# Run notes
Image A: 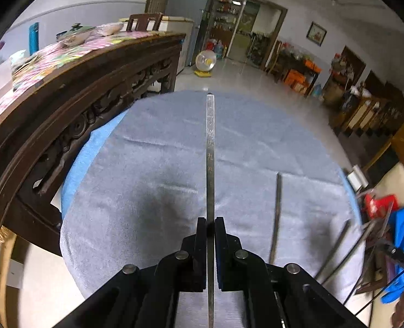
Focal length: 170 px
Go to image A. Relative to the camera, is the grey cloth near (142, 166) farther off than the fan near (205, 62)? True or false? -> false
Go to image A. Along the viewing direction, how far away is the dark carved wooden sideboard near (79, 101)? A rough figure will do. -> about 0.3 m
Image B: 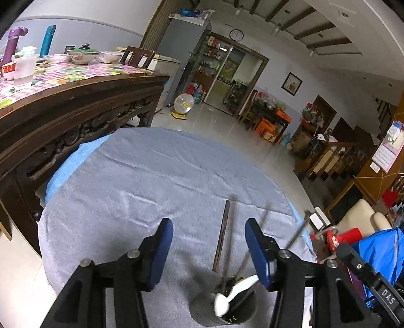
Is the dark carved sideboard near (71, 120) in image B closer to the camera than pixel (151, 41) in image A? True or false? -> true
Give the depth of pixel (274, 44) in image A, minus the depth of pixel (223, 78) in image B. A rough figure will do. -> -1.3 m
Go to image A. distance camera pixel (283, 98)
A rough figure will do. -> about 2.6 m
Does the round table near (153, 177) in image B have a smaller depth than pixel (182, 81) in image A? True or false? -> true
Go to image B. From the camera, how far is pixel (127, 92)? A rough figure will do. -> about 0.6 m
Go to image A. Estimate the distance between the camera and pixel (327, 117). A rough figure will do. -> about 2.8 m
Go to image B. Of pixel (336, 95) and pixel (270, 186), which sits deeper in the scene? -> pixel (336, 95)
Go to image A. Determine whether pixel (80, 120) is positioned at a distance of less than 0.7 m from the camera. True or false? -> true
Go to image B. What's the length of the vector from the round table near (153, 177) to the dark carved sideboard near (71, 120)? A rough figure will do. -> about 0.3 m
